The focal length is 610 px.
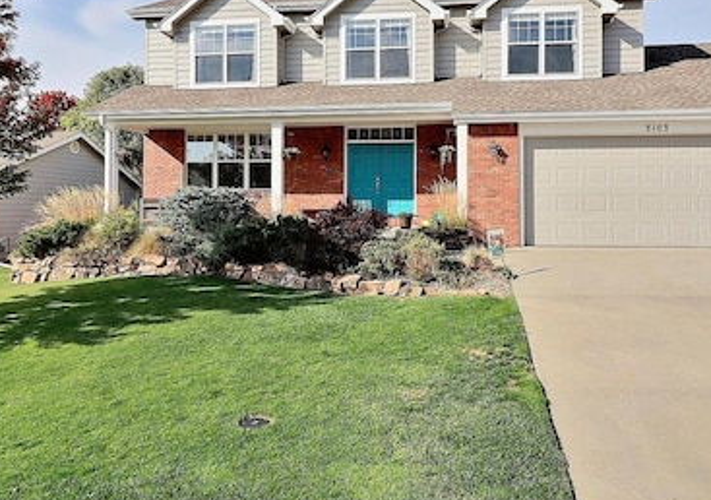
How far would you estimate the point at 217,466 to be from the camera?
13.8ft

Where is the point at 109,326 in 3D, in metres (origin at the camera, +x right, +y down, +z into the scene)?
(-2.95, 0.91, 7.57)

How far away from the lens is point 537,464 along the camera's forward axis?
4044mm

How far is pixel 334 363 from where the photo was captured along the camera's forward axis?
19.7 feet

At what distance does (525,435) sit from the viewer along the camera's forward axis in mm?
4409

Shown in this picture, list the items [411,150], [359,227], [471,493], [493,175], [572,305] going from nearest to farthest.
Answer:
[471,493], [572,305], [359,227], [493,175], [411,150]

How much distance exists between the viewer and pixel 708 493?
3708 millimetres

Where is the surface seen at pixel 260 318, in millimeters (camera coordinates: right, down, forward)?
(-1156, 841, 7666)

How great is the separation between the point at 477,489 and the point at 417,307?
4.28m

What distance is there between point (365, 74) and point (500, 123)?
463cm

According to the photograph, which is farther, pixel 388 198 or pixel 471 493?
pixel 388 198

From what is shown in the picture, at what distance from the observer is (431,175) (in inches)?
624

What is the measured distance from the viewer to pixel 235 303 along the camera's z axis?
28.0ft

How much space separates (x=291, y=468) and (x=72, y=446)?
67.3 inches

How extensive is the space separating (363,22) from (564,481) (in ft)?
47.6

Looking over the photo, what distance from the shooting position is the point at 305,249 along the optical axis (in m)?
10.8

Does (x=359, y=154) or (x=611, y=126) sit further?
(x=359, y=154)

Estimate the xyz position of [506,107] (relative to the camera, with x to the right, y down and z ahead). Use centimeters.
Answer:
(334, -314, 1321)

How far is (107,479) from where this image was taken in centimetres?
414

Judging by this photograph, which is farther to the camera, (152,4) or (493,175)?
(152,4)

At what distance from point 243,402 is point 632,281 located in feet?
21.4

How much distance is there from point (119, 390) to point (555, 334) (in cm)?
445

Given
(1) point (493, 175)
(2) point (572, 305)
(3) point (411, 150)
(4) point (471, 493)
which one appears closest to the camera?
(4) point (471, 493)
